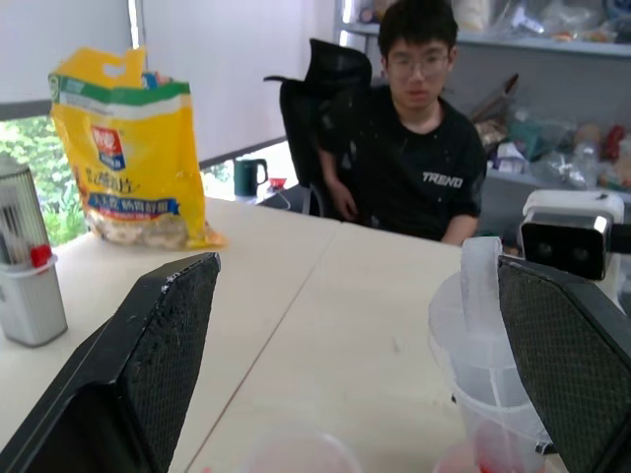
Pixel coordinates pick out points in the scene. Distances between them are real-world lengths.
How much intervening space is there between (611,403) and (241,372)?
383mm

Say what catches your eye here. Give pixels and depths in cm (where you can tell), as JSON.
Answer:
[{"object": "black chair", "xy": [320, 99]}, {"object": "black shirt", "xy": [419, 168], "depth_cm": 105.0}, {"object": "dark mug", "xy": [247, 177]}]

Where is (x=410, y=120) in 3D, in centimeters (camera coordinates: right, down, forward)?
(25.4, -31.1, 101.4)

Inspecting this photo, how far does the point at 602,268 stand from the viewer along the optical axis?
207 millimetres

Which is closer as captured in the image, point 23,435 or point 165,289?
point 23,435

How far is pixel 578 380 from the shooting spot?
69mm

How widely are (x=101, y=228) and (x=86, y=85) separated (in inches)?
8.04

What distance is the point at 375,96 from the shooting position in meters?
1.041

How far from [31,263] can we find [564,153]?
166.0 centimetres

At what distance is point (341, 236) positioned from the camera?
28.57 inches

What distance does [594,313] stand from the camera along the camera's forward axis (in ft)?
0.216

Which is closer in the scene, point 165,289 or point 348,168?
point 165,289

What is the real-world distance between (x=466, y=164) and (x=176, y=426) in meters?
1.093

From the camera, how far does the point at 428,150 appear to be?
1036 mm

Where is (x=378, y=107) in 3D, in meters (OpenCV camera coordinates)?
(0.172, -0.352, 1.035)

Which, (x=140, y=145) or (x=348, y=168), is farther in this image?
(x=348, y=168)

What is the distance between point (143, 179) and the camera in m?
0.538

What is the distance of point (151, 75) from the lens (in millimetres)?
497
